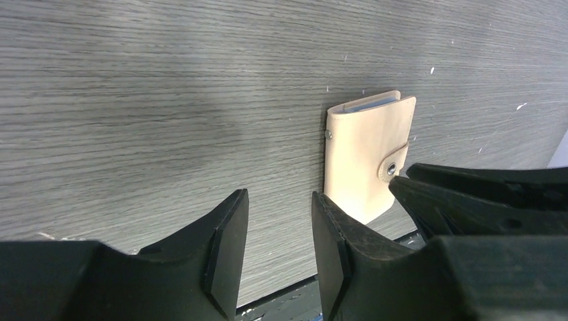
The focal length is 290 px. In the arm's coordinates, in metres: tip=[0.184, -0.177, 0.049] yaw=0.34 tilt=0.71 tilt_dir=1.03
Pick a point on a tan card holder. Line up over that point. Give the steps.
Tan card holder: pixel (368, 132)
Where the gripper would land: (243, 168)
Offset right in the picture ≈ 0.084 m
Offset up in the picture ≈ 0.014 m
Picture right, in the arm's axes = (cos(yaw), sin(yaw)) = (cos(0.34), sin(0.34)) = (0.943, 0.333)
Picture up, in the arm's axes = (-sin(yaw), cos(yaw)) = (-0.333, 0.943)
Move = offset right × picture right + offset up × picture up = 0.084 × (0.943, 0.333) + 0.014 × (-0.333, 0.943) = (0.075, 0.041) m
Target = tip + move = (0.184, -0.177) + (0.075, 0.041) = (0.259, -0.136) m
Distance to move = √(0.075² + 0.041²) = 0.085 m
Lined up already (within 0.02 m)? 0.085 ≥ 0.02, so no
